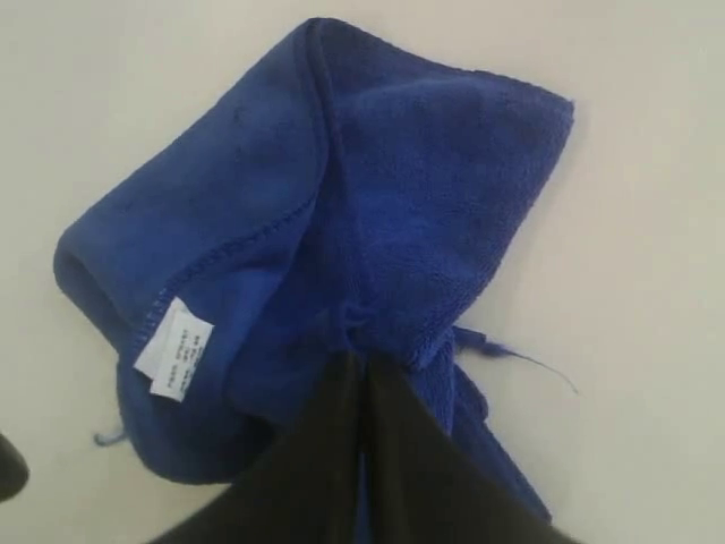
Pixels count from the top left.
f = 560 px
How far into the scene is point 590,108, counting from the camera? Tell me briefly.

8.4 inches from the camera.

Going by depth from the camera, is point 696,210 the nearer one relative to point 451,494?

no

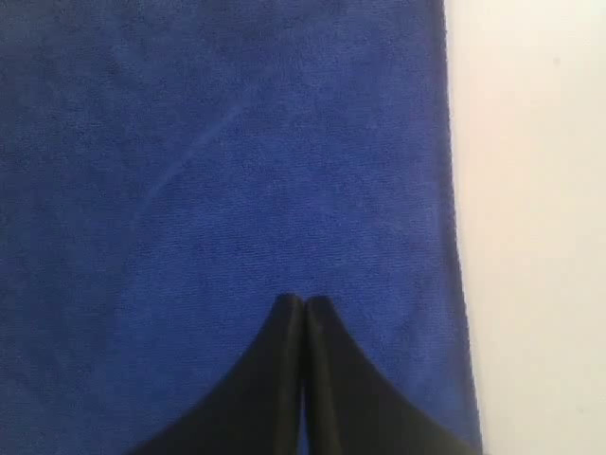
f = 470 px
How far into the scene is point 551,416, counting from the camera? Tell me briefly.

7.8 inches from the camera.

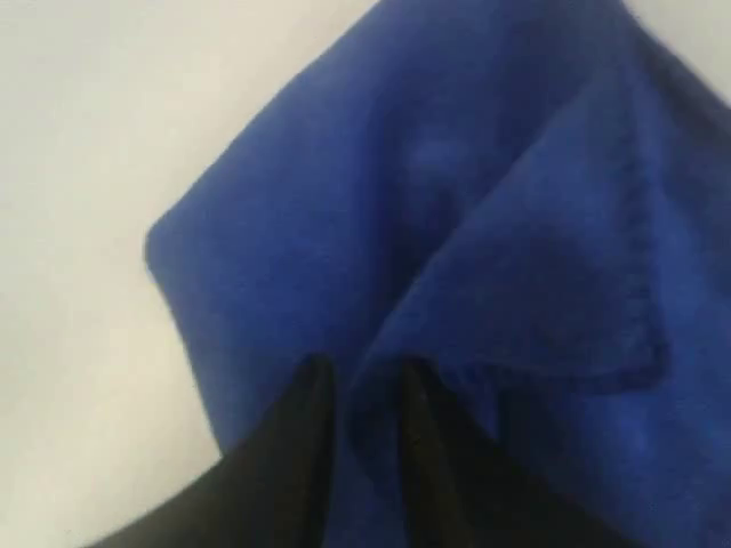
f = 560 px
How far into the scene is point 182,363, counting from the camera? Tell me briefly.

7.2 inches from the camera.

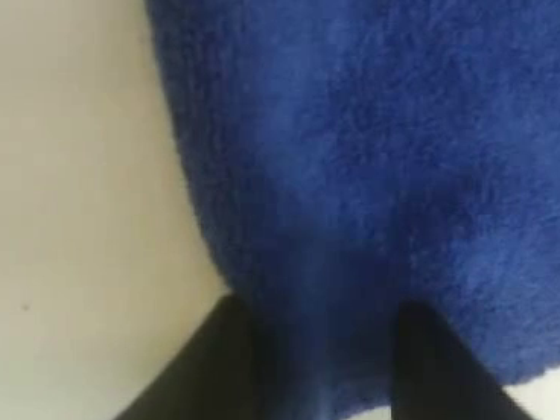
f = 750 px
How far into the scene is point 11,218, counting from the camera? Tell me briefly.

4.3 inches from the camera.

